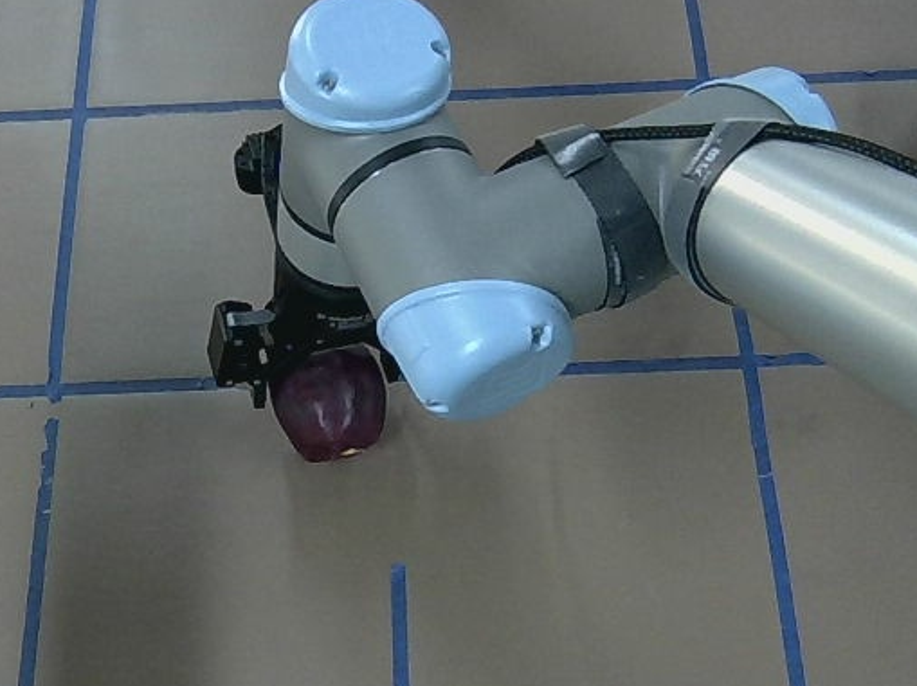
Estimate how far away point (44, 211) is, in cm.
95.3
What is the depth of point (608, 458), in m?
0.849
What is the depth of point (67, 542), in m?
0.844
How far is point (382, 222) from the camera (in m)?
0.552
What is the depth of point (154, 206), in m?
0.951
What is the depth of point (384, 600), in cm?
81.9
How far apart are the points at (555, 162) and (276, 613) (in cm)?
38.7
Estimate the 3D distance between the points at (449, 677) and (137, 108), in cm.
50.6
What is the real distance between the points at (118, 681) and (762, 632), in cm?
41.1
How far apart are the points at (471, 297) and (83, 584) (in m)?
0.418
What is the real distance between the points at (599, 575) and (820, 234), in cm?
40.4
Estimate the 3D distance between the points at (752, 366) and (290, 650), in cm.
37.1
